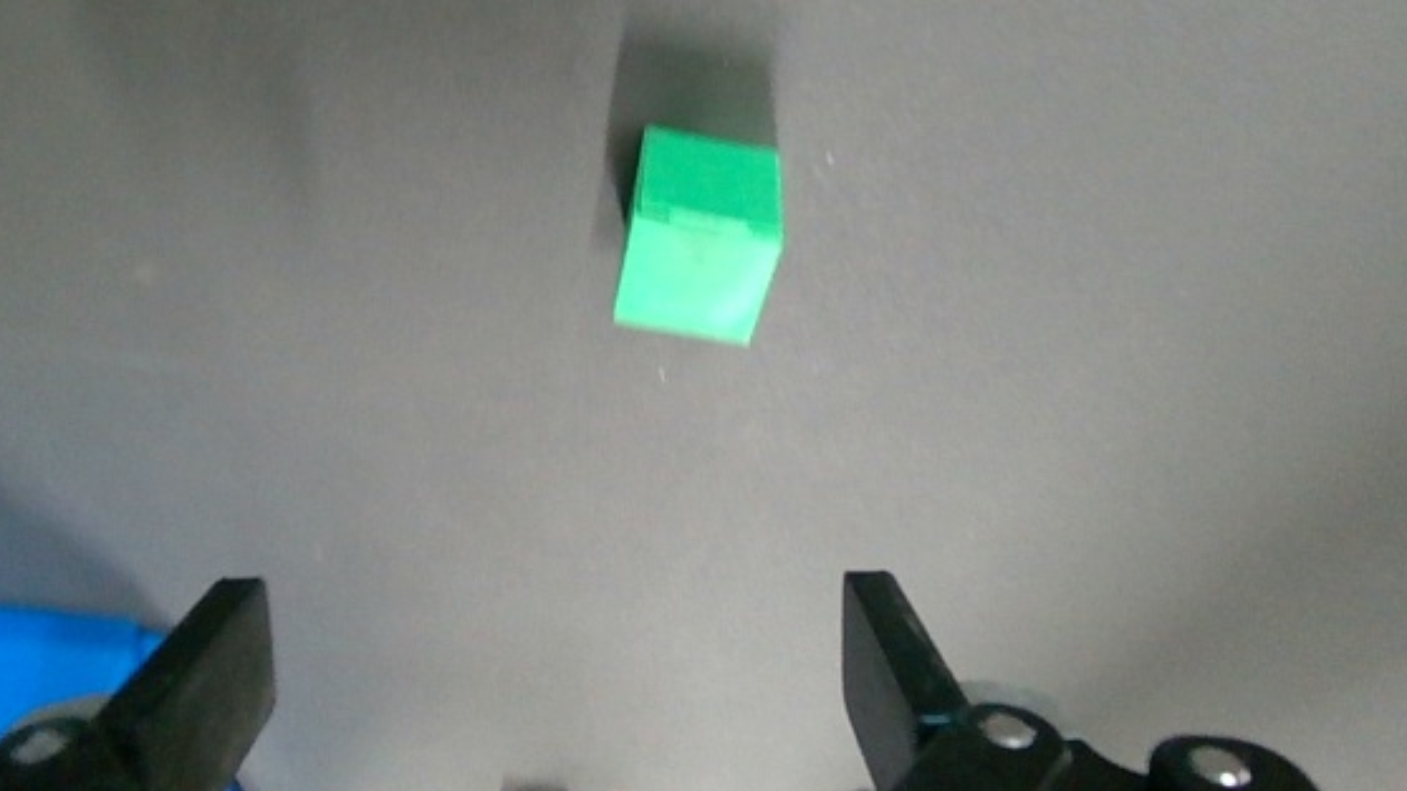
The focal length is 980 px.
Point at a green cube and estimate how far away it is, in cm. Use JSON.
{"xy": [706, 205], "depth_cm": 22.7}
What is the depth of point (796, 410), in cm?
31.4
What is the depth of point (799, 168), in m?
0.25
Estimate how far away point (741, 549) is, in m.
0.37
